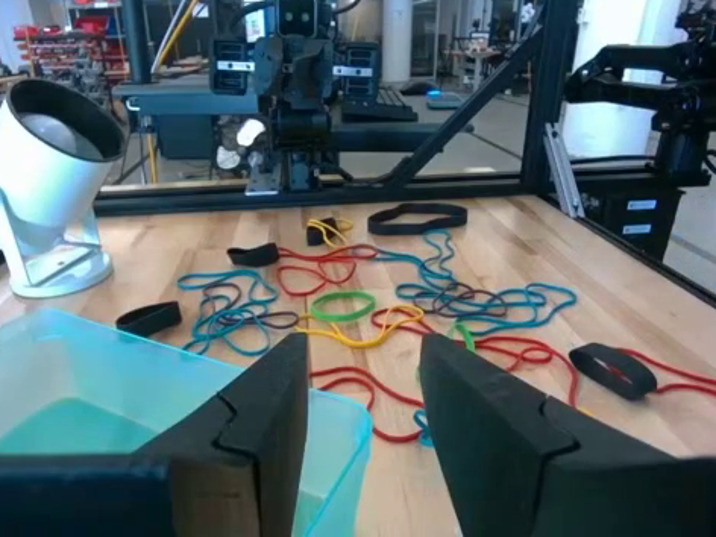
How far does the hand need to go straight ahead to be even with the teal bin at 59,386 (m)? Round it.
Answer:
0.23 m
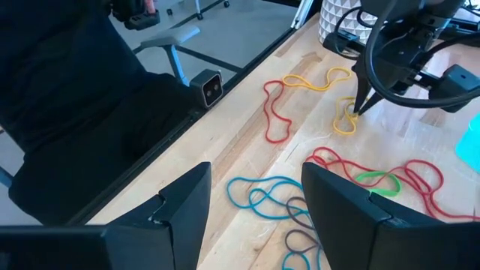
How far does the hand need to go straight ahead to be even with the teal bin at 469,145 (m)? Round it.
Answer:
0.19 m
